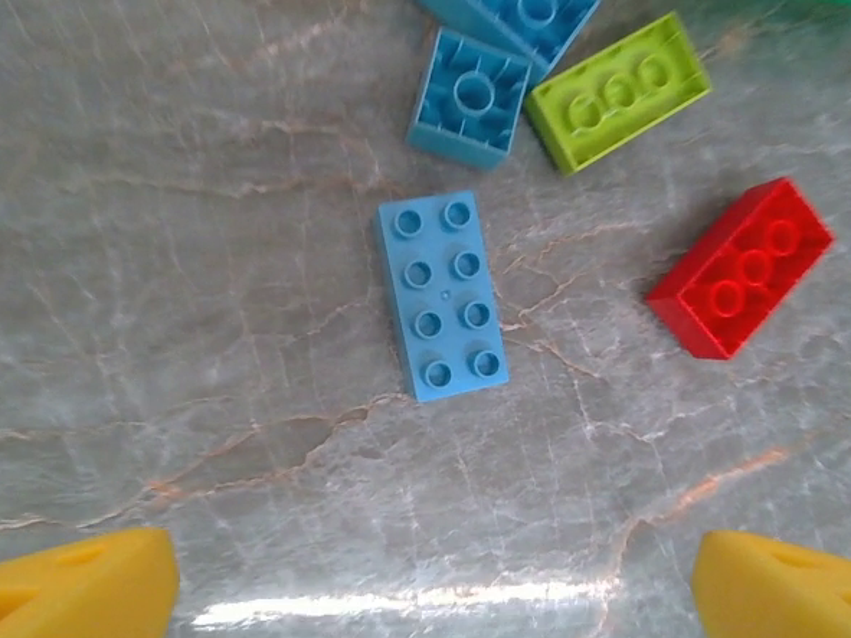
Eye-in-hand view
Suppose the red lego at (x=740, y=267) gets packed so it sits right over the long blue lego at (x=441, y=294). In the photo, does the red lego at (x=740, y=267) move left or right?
left
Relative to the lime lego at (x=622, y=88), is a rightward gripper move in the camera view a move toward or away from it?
toward
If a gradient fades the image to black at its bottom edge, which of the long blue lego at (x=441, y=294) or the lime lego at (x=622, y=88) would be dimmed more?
the long blue lego
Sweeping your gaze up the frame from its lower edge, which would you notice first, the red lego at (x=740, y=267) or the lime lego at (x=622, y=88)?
the red lego
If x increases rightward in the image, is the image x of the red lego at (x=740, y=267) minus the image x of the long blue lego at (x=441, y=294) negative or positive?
positive
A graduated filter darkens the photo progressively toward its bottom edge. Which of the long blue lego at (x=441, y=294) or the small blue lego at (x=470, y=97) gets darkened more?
the long blue lego
